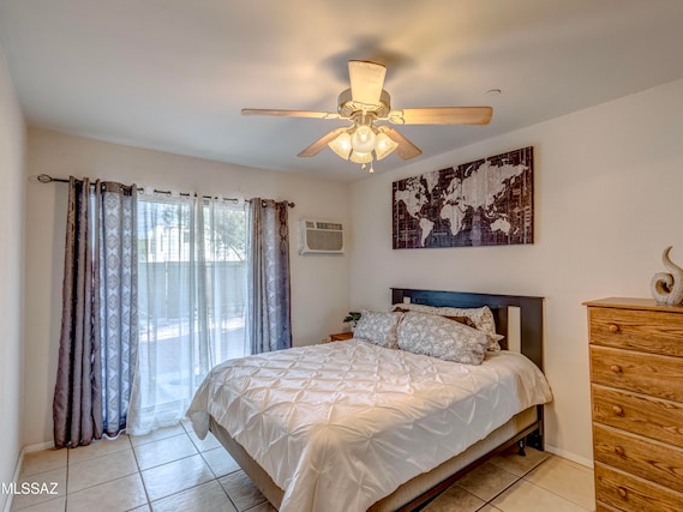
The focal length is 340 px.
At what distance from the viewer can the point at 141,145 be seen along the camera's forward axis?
119 inches

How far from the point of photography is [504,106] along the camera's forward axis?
235 cm

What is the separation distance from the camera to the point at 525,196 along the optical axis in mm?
2708

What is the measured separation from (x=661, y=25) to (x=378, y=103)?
4.30ft

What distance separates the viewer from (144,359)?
2.98 m

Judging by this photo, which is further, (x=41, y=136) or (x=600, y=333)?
(x=41, y=136)

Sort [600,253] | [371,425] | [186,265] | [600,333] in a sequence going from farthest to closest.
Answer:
[186,265] → [600,253] → [600,333] → [371,425]

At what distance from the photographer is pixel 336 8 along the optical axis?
1.42 metres

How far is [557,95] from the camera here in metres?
2.22

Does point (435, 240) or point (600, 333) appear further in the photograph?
point (435, 240)

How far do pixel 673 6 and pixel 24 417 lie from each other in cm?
455

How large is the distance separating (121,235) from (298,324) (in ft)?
6.53

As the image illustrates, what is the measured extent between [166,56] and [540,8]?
176 centimetres

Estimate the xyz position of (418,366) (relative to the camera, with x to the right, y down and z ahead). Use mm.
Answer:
(538, 776, 2419)

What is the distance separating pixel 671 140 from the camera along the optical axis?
209 centimetres

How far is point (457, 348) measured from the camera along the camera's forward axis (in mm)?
2484

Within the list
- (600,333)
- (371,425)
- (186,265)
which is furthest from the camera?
(186,265)

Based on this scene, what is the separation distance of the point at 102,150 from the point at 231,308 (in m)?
1.80

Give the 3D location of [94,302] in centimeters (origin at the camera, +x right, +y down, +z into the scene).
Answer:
(-199, 38, 274)

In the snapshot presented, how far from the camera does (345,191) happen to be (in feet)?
14.6

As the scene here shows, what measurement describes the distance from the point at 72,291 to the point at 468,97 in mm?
3222

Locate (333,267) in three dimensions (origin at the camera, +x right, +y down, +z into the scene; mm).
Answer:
(-108, 150, 4288)

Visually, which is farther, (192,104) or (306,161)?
(306,161)
